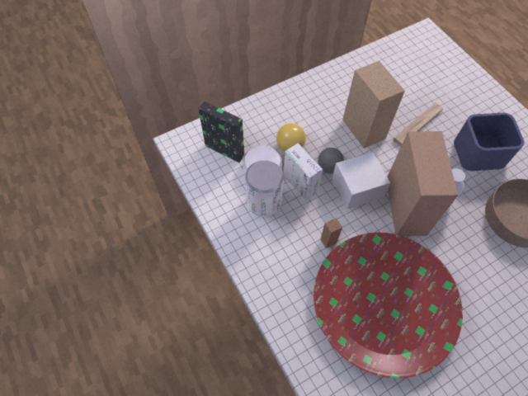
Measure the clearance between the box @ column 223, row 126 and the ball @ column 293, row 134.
7 cm
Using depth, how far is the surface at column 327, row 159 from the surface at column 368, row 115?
13 cm
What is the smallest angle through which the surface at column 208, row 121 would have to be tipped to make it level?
90°
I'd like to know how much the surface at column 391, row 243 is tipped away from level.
24°
